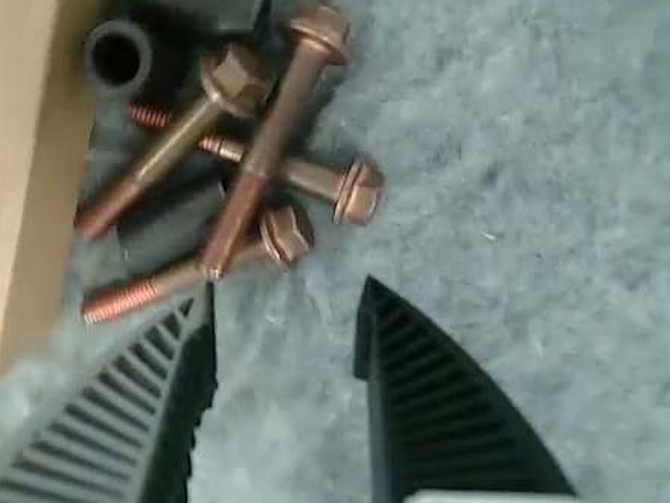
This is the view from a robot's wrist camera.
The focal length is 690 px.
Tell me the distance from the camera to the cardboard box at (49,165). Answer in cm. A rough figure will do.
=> about 17 centimetres
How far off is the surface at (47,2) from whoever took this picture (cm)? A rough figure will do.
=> about 15 centimetres
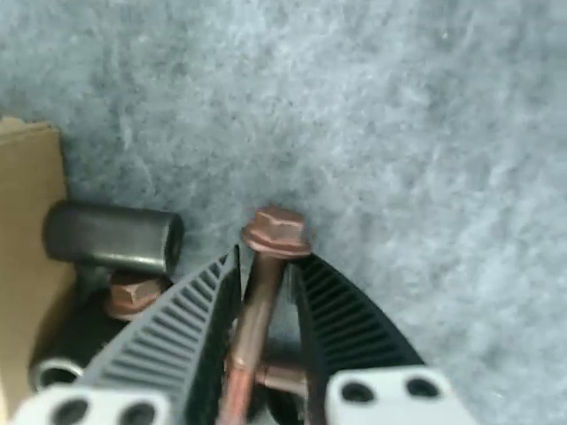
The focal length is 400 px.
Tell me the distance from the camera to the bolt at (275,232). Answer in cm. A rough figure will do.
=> about 10 centimetres
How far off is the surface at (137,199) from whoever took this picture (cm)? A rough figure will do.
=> about 11 centimetres
